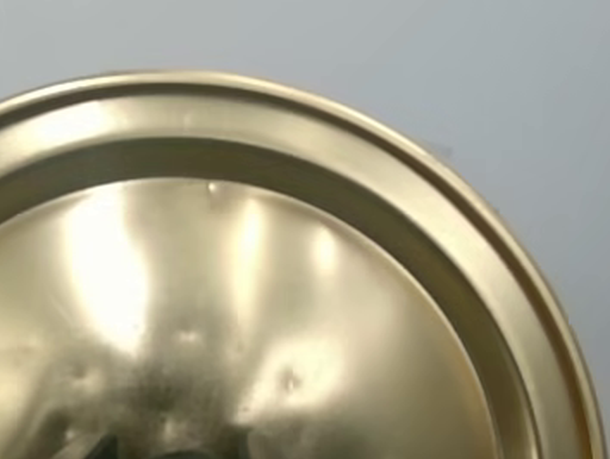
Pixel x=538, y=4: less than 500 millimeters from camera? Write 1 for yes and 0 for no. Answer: 1
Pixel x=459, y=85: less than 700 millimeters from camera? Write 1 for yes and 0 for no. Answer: 1
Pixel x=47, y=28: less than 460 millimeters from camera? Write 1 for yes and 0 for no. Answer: 1
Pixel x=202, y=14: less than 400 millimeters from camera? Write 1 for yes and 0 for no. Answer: 1
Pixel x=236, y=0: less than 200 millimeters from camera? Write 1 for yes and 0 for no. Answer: 0
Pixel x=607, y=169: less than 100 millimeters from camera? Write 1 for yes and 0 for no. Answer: 0
